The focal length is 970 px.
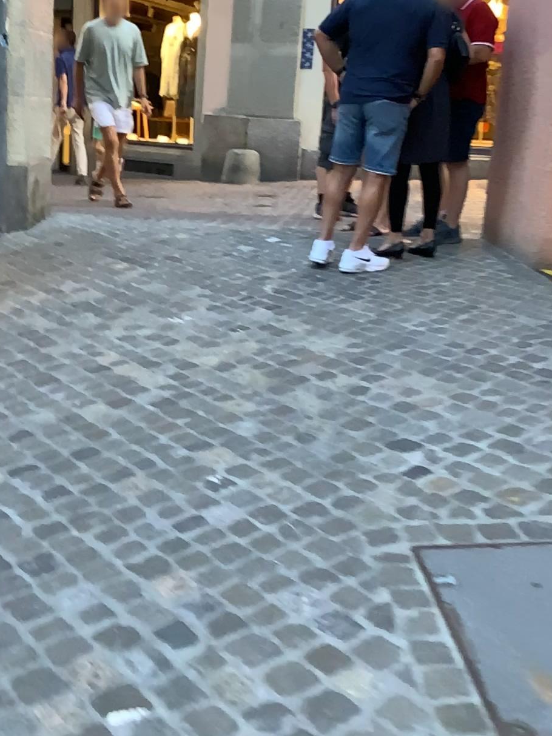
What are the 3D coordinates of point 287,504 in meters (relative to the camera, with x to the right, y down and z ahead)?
(0.03, 0.37, 2.71)

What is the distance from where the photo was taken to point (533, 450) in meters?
3.02

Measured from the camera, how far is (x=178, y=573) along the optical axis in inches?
93.4

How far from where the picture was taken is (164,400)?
3.50 metres

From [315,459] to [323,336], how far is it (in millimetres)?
1232

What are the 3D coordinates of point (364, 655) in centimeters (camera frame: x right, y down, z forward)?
(18, 58, 206)

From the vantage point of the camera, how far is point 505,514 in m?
2.64

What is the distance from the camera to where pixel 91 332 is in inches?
171

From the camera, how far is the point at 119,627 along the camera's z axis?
2153mm

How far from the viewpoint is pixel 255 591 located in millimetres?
2292

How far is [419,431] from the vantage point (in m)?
3.17

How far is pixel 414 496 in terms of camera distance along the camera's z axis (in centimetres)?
275

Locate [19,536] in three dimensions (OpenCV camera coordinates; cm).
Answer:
(-67, 44, 255)
